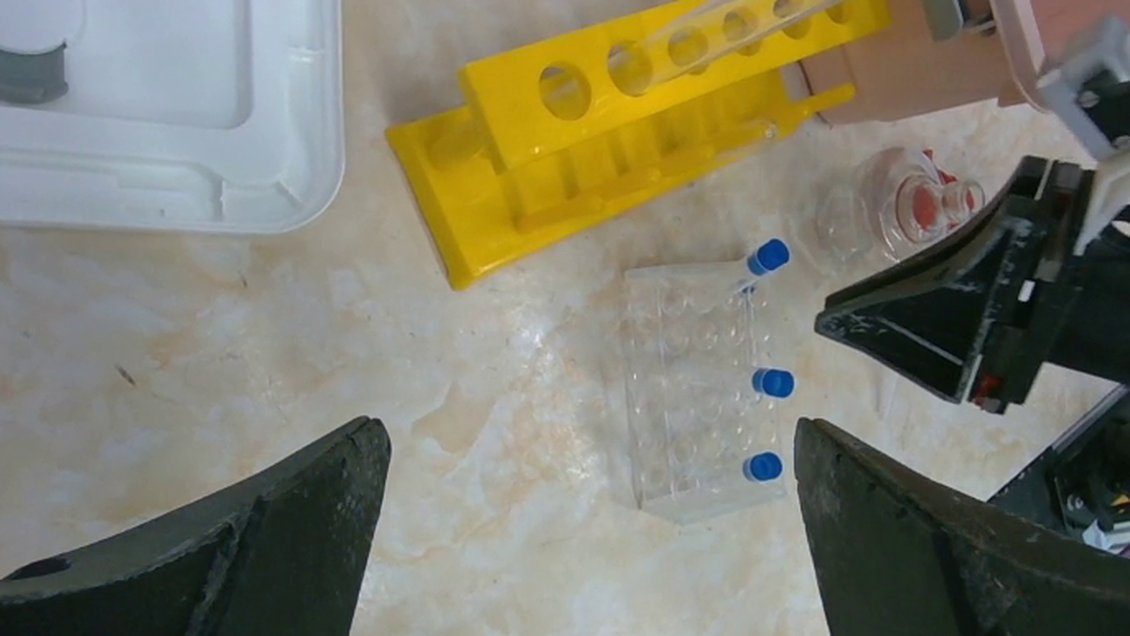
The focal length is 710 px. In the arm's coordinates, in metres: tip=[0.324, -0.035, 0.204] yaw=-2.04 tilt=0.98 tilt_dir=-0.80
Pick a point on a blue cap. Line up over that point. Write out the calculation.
Blue cap: at (763, 468)
Going straight down, the gripper lands at: (399, 401)
Gap right in the image ≈ 0.150 m
Gap up in the image ≈ -0.030 m
Image right, in the arm's axes = (cos(yaw), sin(yaw)) = (cos(-2.04), sin(-2.04)) = (-0.452, -0.892)
Image up, in the arm's axes = (-sin(yaw), cos(yaw)) = (0.892, -0.452)
Move = gap right · image right + gap up · image up = 0.150 · (-0.452, -0.892) + (-0.030) · (0.892, -0.452) = (-0.095, -0.120) m
Target = tip + move = (0.324, -0.035) + (-0.095, -0.120) = (0.229, -0.155) m
Length of the move = √((-0.095)² + (-0.120)²) = 0.153 m
Lined up before the move (within 0.02 m)? 0.153 ≥ 0.02, so no
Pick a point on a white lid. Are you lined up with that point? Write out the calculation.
White lid: at (185, 140)
Going straight down, the gripper lands at: (399, 401)
Gap right in the image ≈ -0.086 m
Gap up in the image ≈ 0.102 m
Image right, in the arm's axes = (cos(yaw), sin(yaw)) = (cos(-2.04), sin(-2.04)) = (-0.452, -0.892)
Image up, in the arm's axes = (-sin(yaw), cos(yaw)) = (0.892, -0.452)
Move = gap right · image right + gap up · image up = -0.086 · (-0.452, -0.892) + 0.102 · (0.892, -0.452) = (0.130, 0.031) m
Target = tip + move = (0.324, -0.035) + (0.130, 0.031) = (0.454, -0.004) m
Length of the move = √(0.130² + 0.031²) = 0.134 m
Lined up (within 0.02 m)? 0.134 ≥ 0.02, so no
